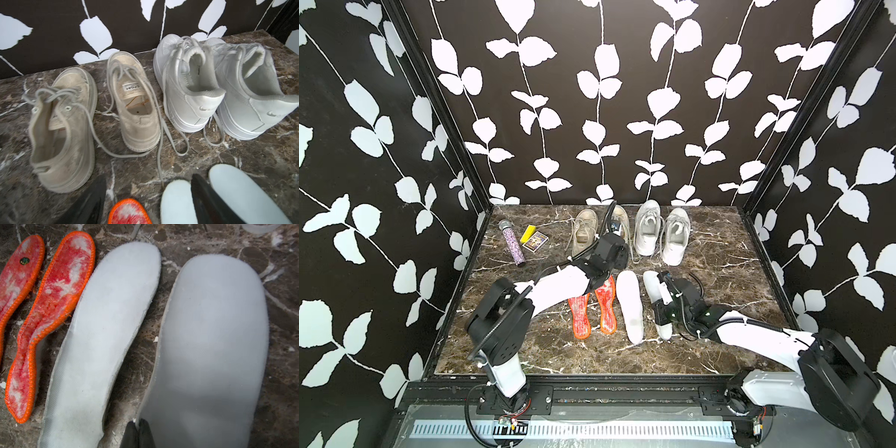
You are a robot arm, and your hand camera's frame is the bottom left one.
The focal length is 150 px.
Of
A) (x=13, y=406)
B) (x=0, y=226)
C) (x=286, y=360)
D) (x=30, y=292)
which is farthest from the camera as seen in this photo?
(x=0, y=226)

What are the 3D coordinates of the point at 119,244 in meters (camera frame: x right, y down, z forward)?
(-0.040, -0.110, 0.195)

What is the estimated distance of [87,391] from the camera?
0.450 ft

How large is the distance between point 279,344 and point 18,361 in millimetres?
260

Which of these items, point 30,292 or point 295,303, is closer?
point 295,303

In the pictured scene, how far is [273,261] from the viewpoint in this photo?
156mm

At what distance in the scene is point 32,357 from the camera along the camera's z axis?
14.4 centimetres

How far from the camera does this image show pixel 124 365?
6.07 inches

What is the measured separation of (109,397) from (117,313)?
0.08m

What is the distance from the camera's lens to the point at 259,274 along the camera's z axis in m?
0.15

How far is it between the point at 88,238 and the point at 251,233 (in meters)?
0.19

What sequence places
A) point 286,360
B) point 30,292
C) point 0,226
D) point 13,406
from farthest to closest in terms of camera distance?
point 0,226 → point 30,292 → point 13,406 → point 286,360

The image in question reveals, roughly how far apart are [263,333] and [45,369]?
0.23 m

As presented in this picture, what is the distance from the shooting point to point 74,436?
0.432 feet

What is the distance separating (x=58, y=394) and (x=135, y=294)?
4.87 inches

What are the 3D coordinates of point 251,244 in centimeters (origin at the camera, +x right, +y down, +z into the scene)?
(10.0, -8.4, 16.3)

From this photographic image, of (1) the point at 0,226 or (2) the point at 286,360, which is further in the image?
(1) the point at 0,226

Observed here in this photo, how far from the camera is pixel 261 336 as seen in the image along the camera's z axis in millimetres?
133

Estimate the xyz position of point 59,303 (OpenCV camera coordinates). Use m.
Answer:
(-0.113, -0.038, 0.177)

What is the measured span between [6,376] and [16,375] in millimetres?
43

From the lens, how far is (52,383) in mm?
138

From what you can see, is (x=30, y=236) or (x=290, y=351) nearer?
(x=290, y=351)

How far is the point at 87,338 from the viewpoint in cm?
14.9
